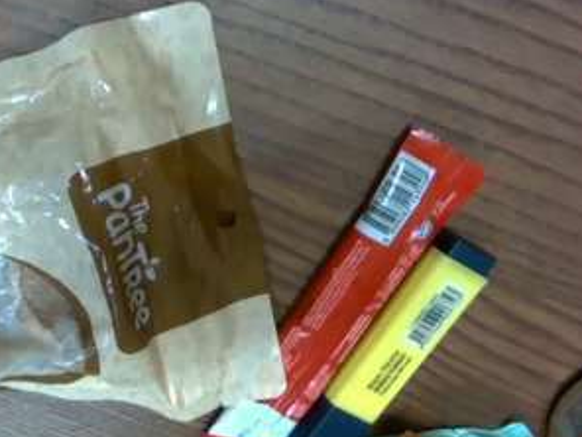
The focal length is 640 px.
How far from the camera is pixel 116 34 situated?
213mm

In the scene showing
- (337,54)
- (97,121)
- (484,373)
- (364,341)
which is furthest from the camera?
(484,373)

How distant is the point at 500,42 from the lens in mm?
240

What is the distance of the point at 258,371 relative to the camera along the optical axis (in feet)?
0.82

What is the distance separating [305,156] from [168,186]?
53mm

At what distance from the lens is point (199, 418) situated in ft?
0.89

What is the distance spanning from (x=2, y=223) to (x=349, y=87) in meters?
0.13

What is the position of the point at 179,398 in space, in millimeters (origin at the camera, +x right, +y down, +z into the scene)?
(-43, 69, 240)

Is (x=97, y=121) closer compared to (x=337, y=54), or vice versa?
(x=97, y=121)

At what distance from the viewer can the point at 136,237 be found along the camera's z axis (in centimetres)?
21.7

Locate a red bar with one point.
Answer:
(366, 284)

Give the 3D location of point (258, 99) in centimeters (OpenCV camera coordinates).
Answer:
(-1.2, -4.2, 23.1)

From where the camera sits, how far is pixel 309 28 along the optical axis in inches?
8.90

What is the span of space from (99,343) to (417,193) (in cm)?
12.8

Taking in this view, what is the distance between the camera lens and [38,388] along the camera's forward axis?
9.40 inches

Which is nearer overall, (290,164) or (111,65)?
(111,65)

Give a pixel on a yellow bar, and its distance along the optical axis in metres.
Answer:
[404, 343], 0.259 metres

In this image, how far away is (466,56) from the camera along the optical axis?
0.787ft

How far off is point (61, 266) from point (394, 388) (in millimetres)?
140
